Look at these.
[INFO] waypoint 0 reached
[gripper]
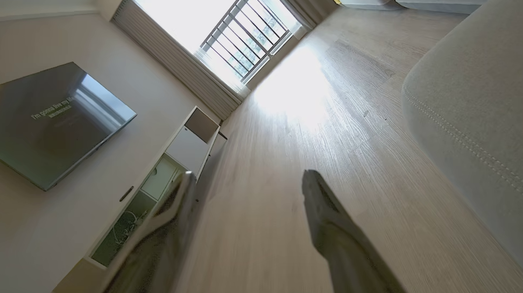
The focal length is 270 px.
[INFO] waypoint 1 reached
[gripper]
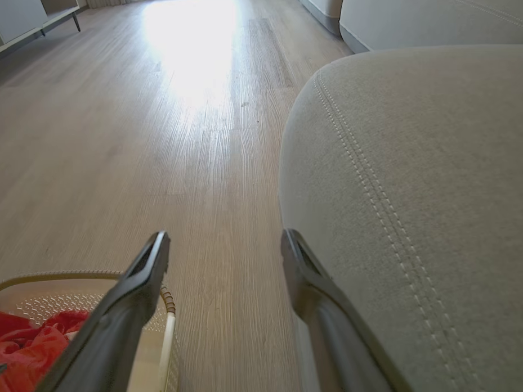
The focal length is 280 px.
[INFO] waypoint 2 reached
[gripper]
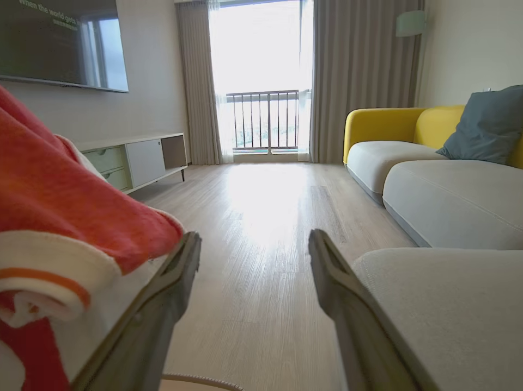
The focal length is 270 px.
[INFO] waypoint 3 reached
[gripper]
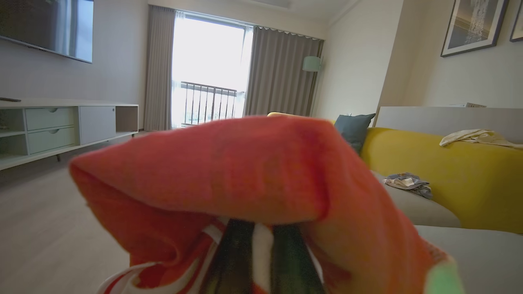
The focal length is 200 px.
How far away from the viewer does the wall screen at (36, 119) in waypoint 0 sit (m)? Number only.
1.54
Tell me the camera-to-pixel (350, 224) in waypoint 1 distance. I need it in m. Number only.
0.23
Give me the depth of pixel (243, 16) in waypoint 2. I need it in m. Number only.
3.14
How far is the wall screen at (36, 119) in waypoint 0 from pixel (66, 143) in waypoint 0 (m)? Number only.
0.23
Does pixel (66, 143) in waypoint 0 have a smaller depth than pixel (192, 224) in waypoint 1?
No
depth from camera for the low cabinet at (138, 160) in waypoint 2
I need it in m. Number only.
1.81
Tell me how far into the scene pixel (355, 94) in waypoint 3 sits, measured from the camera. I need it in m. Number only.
2.25
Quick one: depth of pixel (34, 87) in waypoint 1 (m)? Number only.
1.16
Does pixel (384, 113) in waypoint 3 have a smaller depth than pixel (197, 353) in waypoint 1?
No
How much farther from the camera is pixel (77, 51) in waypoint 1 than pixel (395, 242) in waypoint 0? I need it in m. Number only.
0.84
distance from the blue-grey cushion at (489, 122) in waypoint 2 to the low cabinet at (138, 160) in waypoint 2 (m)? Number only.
2.01
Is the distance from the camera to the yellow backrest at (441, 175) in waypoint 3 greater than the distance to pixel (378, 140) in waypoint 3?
No
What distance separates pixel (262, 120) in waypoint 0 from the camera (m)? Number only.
2.17
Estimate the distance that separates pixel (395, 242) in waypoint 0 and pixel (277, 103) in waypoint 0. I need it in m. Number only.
1.60
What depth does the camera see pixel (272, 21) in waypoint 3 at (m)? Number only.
3.10
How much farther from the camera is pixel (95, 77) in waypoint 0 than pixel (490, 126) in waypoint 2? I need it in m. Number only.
0.96
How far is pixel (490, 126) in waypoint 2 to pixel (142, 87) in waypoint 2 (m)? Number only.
2.49
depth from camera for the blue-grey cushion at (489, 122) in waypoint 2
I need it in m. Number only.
1.32
